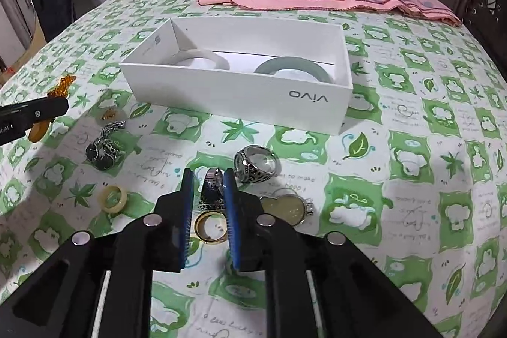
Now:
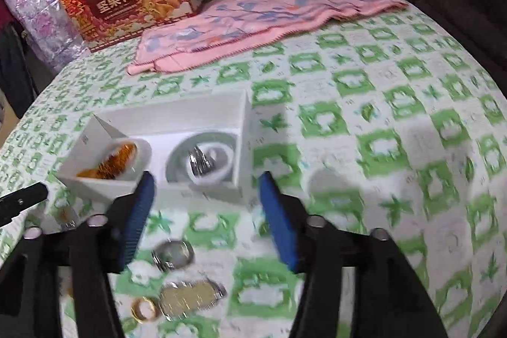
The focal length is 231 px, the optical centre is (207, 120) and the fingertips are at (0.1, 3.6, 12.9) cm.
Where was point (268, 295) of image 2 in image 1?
[358, 217]
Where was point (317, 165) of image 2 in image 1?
[393, 109]
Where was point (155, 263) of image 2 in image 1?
[236, 169]
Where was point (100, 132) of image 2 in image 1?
[171, 39]
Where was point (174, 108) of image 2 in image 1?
[261, 28]
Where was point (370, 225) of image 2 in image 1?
[435, 169]
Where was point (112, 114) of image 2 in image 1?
[190, 23]
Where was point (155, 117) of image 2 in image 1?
[237, 34]
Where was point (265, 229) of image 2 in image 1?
[355, 151]
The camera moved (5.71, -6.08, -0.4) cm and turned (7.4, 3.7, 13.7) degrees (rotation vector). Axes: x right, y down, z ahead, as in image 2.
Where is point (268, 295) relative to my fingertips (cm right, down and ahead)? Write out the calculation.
Same point in image 1: (358, 217)
Lens distortion: too large to triangulate
Depth ≈ 11.0 cm
Right of the camera ≈ 3.9 cm
Down from the camera ≈ 11.0 cm
Offset = (right, down, depth) - fingertips = (3.9, 11.0, 11.0) - (0.1, 3.6, 12.9) = (3.8, 7.4, -1.9) cm
Between the fingers? no
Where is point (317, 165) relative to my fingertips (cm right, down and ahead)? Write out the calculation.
Same point in image 1: (393, 109)
Lens distortion: too large to triangulate
Depth ≈ 16.5 cm
Right of the camera ≈ 8.7 cm
Down from the camera ≈ 3.6 cm
Offset = (right, down, depth) - fingertips = (8.7, 3.6, 16.5) - (0.1, 3.6, 12.9) = (8.6, 0.0, 3.6) cm
Between the fingers? no
